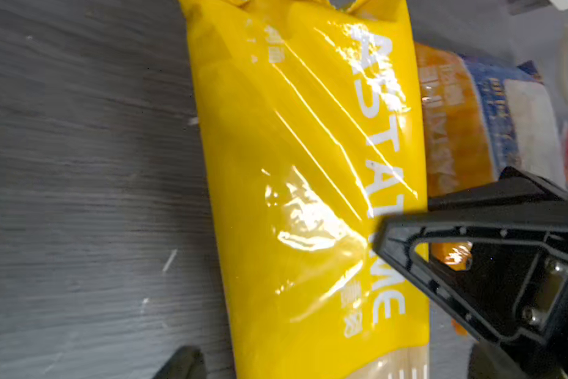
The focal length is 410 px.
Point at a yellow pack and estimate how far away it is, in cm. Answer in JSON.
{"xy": [304, 73], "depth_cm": 13.6}
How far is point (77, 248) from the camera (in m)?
0.148
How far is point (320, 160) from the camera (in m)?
0.143
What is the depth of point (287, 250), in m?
0.146
